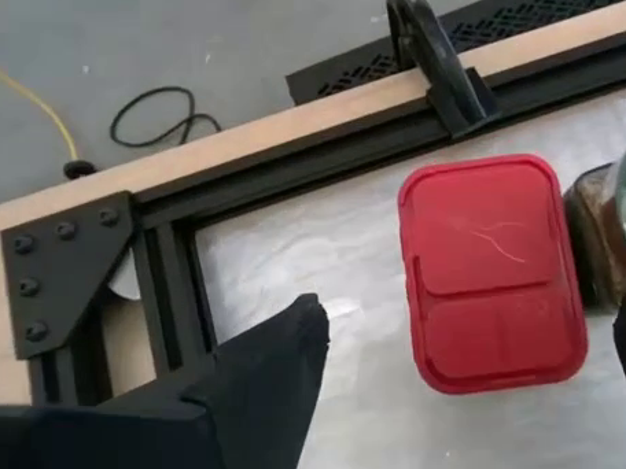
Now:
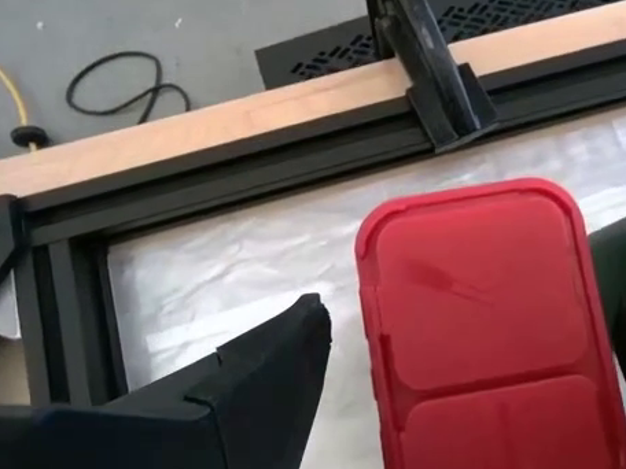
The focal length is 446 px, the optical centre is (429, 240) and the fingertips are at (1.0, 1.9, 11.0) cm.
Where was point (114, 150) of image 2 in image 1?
[197, 156]
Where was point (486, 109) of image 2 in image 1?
[491, 101]
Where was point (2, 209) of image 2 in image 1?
[121, 202]
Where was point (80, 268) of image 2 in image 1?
[179, 246]
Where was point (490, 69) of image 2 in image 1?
[493, 70]
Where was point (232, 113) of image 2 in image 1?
[283, 121]
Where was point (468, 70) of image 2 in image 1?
[474, 73]
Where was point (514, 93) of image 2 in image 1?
[514, 88]
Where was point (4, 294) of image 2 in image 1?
[126, 266]
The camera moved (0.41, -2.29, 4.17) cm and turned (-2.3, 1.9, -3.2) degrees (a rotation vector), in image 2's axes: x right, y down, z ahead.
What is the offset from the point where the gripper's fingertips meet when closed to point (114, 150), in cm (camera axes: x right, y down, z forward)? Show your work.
Same point in image 1: (197, 156)
Lens distortion: small
Without the rotation = (197, 156) rotated by (2.3, -1.9, 3.2) degrees = (181, 122)
Shift in x = 181 - 114 = 67 px
Pixels from centre = 181 - 429 = -248 px
Depth = (focal length * move right - pixels from centre * move ahead) / shift = (446 * 0.41 - (-248) * 4.17) / 67 = (182.86 - (-1034.16)) / 67 = 1217.02 / 67 = 18.2 cm
Right of the camera ≈ -13.1 cm
Down from the camera ≈ -3.7 cm
From the fingertips = (right, down, depth) - fingertips = (-13.1, -3.7, 18.2) - (1.0, 1.9, 11.0) = (-14.1, -5.6, 7.2) cm
Between the fingers? no
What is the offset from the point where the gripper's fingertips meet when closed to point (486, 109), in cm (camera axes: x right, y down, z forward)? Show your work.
Same point in image 1: (491, 101)
Lens distortion: small
Without the rotation = (491, 101) rotated by (2.3, -1.9, 3.2) degrees = (485, 85)
Shift in y = 85 - 109 = -24 px
Pixels from centre = 85 - 240 = -155 px
Depth = (focal length * move down - pixels from centre * move ahead) / shift = (446 * (-2.29) - (-155) * 4.17) / (-24) = (-1021.34 - (-646.35)) / (-24) = -374.99 / (-24) = 15.6 cm
Right of the camera = (x - centre x) * depth / focal length = (486 - 429) * 15.6 / 446 = 2.0 cm
Down from the camera = (y - centre y) * depth / focal length = (109 - 240) * 15.6 / 446 = -4.6 cm
From the fingertips = (right, down, depth) - fingertips = (2.0, -4.6, 15.6) - (1.0, 1.9, 11.0) = (1.0, -6.5, 4.6) cm
Between the fingers? no
